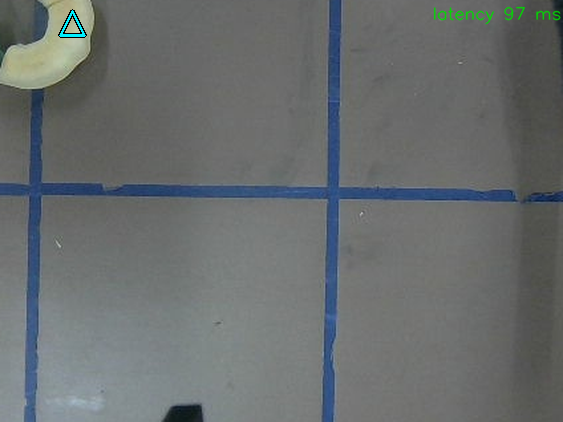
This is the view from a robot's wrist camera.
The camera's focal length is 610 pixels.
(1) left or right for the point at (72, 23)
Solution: Left.
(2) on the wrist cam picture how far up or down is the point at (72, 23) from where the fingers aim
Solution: Up by 16.1 cm.
